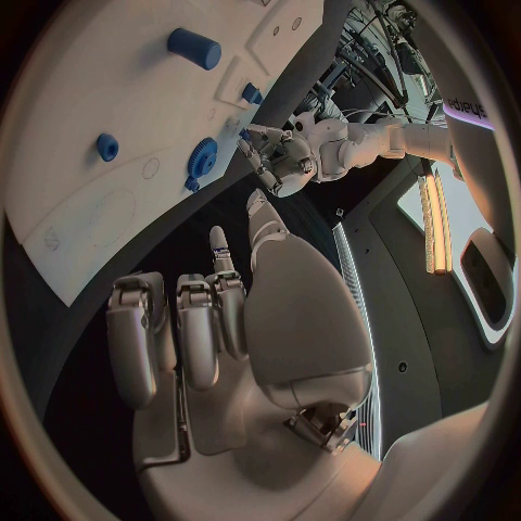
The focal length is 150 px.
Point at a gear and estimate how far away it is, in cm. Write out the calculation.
Position in the image: (202, 159)
Edge pixels: (193, 178), (213, 139)
Apparent size = √((213 − 193)² + (178 − 139)²) = 44 px
Physical size ≈ 6.0 cm
Depth = focal length × physical size ÷ apparent size = 150 × 6.0 ÷ 44 = 20.5 cm
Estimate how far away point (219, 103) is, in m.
0.152
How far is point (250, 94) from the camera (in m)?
0.164
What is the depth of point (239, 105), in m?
0.186
